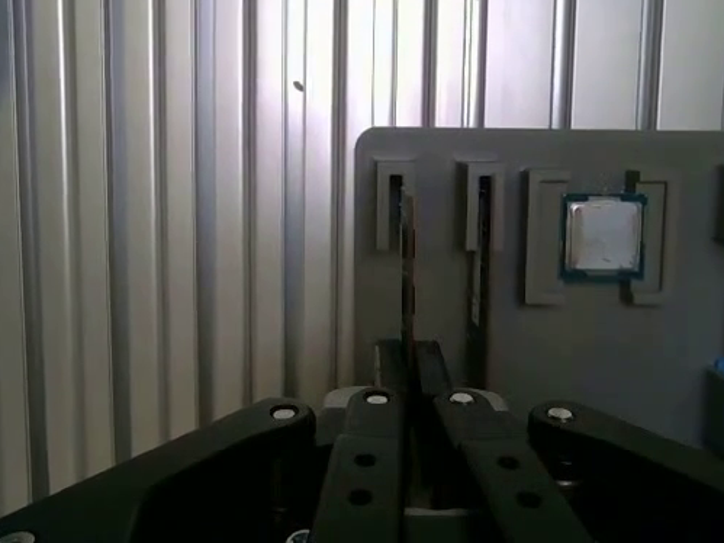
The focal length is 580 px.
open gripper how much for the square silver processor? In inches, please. 1.3
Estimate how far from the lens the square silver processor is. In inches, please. 9.5
